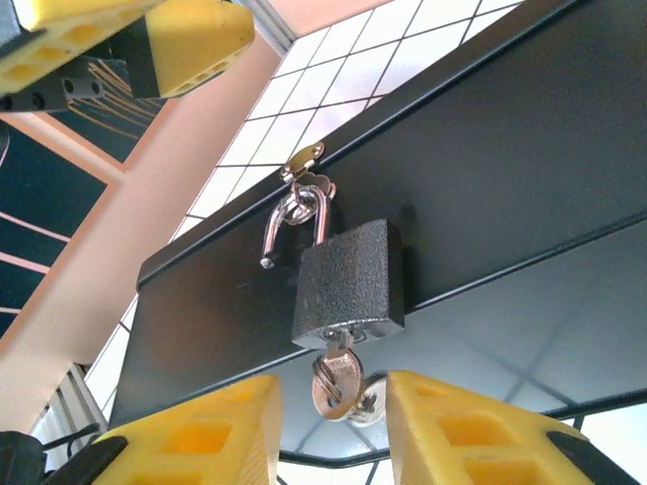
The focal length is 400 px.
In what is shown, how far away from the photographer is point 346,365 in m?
0.098

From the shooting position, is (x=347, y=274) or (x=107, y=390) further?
(x=107, y=390)

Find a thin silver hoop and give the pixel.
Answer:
(321, 212)

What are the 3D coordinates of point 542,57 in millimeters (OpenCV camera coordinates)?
(61, -53, 110)

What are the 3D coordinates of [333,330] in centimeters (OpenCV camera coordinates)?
(0.2, 2.1, 9.9)

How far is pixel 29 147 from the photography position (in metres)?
0.581

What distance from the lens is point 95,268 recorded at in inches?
25.91

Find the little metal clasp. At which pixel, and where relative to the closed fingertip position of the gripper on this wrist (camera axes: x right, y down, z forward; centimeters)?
(303, 192), offset (-0.9, -5.4, 4.9)

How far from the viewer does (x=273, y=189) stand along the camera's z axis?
0.537ft

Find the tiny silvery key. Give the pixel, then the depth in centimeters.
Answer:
[339, 377], 9.8 centimeters

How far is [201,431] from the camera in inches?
2.82

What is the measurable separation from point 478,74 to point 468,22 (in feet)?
1.298

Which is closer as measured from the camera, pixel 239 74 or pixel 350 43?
pixel 350 43

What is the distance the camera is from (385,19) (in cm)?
57.6

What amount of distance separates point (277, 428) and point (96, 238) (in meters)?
0.673

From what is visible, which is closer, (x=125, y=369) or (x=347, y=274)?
(x=347, y=274)

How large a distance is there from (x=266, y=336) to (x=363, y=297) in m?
0.046

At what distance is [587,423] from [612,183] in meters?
0.180

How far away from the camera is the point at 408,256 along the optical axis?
10.7 centimetres

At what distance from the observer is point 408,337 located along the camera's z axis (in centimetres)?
10.8
